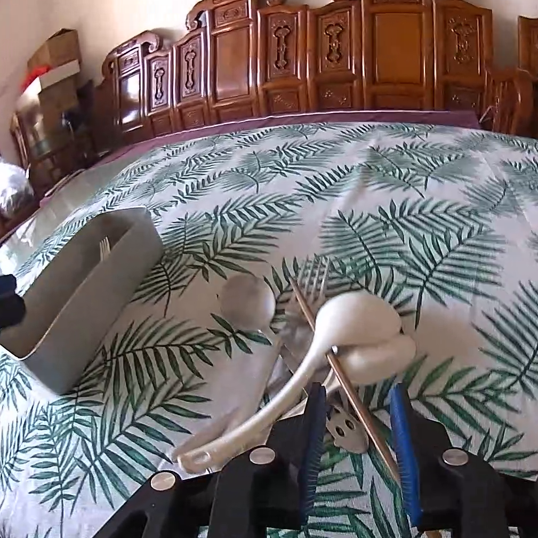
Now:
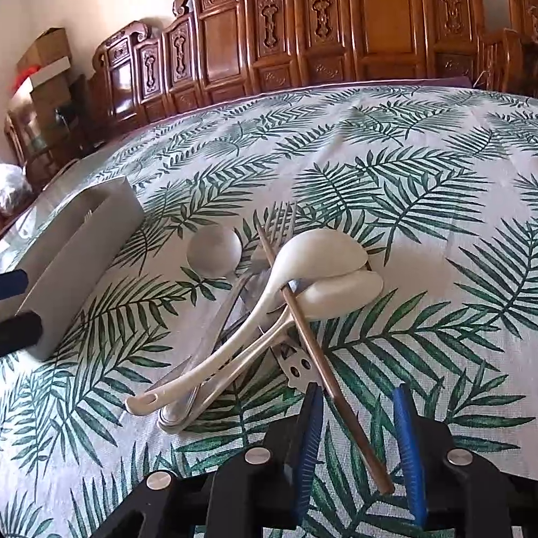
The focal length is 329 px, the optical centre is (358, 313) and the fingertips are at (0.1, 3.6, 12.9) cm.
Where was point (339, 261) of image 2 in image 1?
[377, 327]
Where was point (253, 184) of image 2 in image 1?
[277, 228]
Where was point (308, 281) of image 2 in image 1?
[350, 346]
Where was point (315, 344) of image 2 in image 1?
[361, 409]
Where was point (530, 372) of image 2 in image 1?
out of view
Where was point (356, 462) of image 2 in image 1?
[399, 511]
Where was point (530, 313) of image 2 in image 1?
out of view
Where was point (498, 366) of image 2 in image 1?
[516, 425]
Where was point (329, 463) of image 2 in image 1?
[375, 513]
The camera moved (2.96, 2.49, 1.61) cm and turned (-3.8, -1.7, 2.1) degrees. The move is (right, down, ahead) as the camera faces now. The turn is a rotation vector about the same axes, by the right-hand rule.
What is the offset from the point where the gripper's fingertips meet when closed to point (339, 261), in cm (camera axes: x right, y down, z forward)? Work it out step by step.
In image 1: (377, 327)
Lens distortion: small
With the camera's turn undone = (377, 327) rotated by (3.8, 1.7, -2.1) degrees = (387, 304)
Disparity in x = 387 - 339 = 48 px
Pixels from centre = 387 - 358 = 29 px
Depth = (focal length * move right - pixels from centre * move ahead) / disparity = (329 * 2.96 - 29 * 1.61) / 48 = (973.84 - 46.69) / 48 = 927.15 / 48 = 19.3 cm
Right of the camera = (x - centre x) * depth / focal length = (339 - 358) * 19.3 / 329 = -1.1 cm
Down from the camera = (y - centre y) * depth / focal length = (261 - 313) * 19.3 / 329 = -3.1 cm
From the fingertips = (right, down, depth) - fingertips = (-1.1, -3.1, 19.3) - (0.1, 3.6, 12.9) = (-1.2, -6.7, 6.4) cm
Between the fingers? no
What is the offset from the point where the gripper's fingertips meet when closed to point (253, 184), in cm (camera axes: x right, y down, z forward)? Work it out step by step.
In image 1: (277, 228)
Lens distortion: too large to triangulate
Estimated depth ~ 29.7 cm
Right of the camera ~ -10.4 cm
Down from the camera ~ -12.9 cm
From the fingertips = (right, down, depth) - fingertips = (-10.4, -12.9, 29.7) - (0.1, 3.6, 12.9) = (-10.5, -16.5, 16.8) cm
Between the fingers? no
